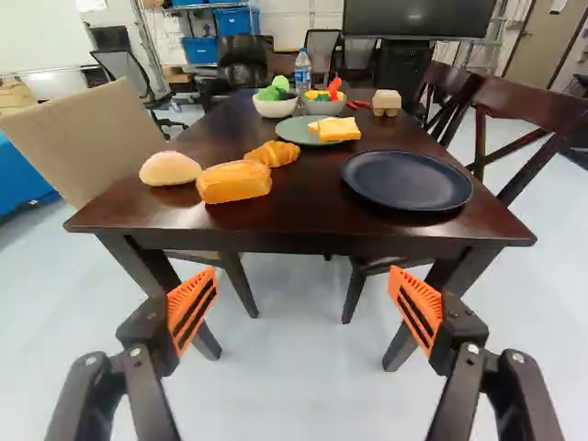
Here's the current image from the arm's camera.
How far is the block-shaped loaf located from the domed round bun?
Answer:
Somewhere around 14.7 cm.
How far is the glossy wooden table located from the flat round plate?
Answer:
Somewhere around 24.5 cm.
How far is the padded armchair located from the curved croissant?
Answer:
Somewhere around 62.7 cm.
Tell me the width of the domed round bun in the real world.
Answer:
I'd say 6.5 cm.
real length of the curved croissant?
Answer:
It comes to about 12.8 cm.
what depth is the domed round bun at
Answer:
The depth is 41.8 cm.
